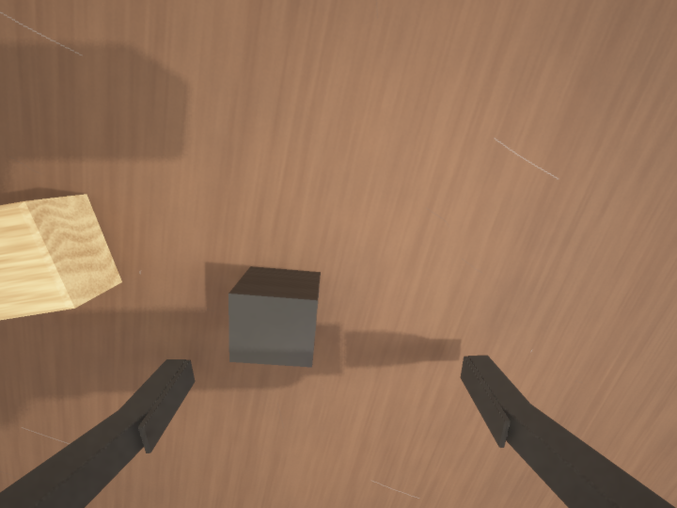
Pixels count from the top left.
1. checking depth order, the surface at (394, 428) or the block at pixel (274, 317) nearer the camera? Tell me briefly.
Should be the block at pixel (274, 317).
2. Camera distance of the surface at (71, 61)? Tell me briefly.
Looks like 3.7 inches.
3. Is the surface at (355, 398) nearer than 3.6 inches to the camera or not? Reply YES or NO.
NO.
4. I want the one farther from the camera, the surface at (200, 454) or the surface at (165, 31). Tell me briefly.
The surface at (200, 454) is the farther one.
